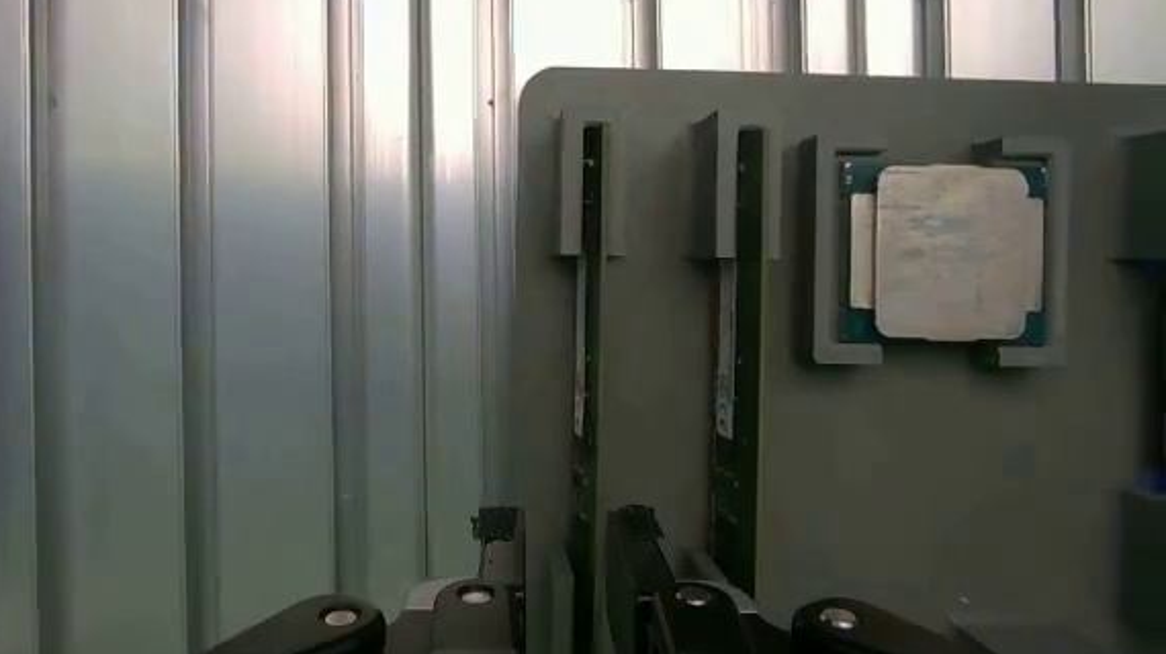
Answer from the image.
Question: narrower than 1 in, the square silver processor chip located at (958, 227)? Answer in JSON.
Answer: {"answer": false}

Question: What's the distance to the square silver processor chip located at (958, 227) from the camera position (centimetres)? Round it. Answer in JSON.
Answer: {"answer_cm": 20}

